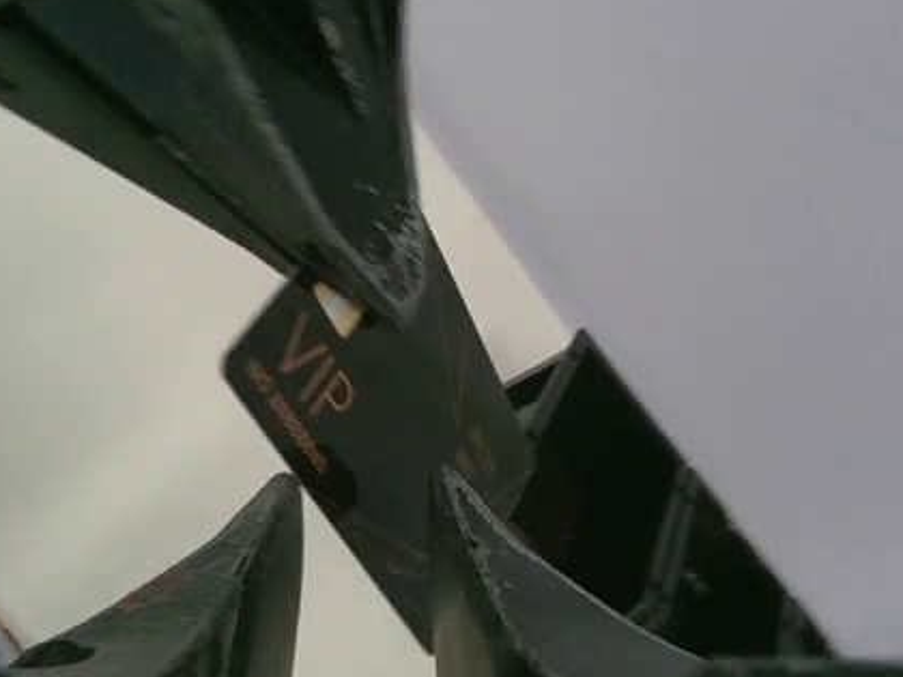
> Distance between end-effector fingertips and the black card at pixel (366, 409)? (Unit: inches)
About 0.6 inches
